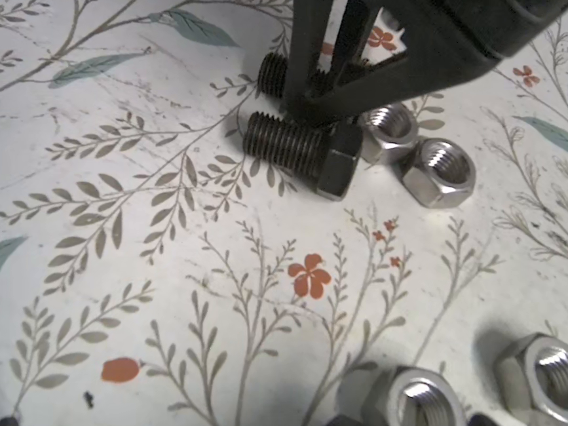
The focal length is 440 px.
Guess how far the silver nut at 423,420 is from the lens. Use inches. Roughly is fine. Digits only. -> 5
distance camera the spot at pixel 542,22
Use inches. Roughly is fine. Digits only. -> 3
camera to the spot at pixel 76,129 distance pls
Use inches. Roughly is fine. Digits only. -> 6
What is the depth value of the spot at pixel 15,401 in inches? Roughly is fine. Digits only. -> 4
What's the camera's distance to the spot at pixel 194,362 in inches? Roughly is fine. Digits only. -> 5
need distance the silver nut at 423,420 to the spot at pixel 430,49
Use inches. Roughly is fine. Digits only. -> 4
